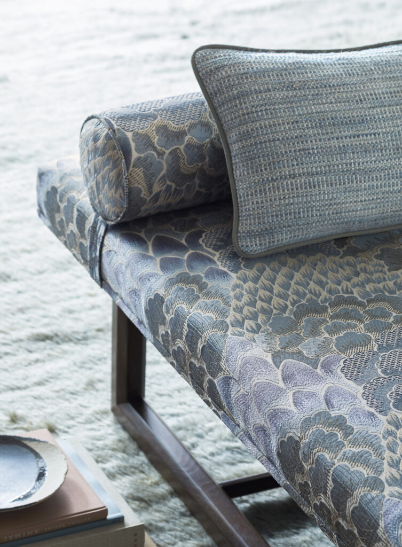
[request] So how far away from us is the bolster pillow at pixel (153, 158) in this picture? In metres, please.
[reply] 2.15 m from the camera.
